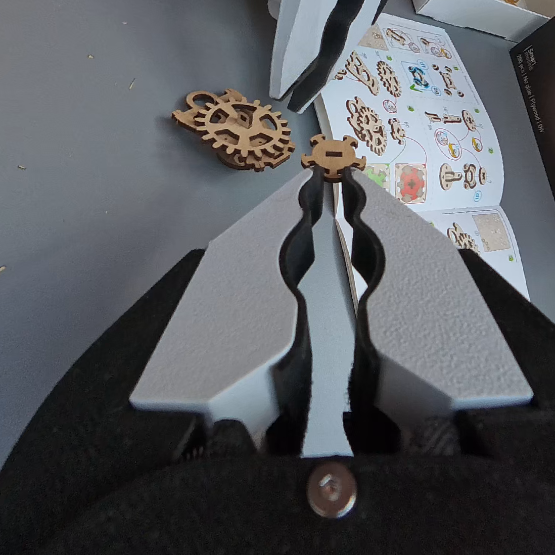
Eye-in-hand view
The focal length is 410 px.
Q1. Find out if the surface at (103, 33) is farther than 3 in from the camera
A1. yes

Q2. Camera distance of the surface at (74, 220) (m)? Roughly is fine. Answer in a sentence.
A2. From the lens, the surface at (74, 220) is about 0.18 m away.

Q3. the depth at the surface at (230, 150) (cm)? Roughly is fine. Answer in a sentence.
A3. From the viewpoint of this photo, the surface at (230, 150) is 18 cm away.

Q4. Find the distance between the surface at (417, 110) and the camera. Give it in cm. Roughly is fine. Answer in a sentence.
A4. The surface at (417, 110) is at a depth of 24 cm.

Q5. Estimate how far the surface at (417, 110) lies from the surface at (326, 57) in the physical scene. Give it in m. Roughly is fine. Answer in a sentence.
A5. The direct distance between the surface at (326, 57) and the surface at (417, 110) works out to 0.09 m.

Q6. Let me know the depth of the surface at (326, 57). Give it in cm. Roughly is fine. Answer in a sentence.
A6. From where the picture was taken, the surface at (326, 57) is about 19 cm away.

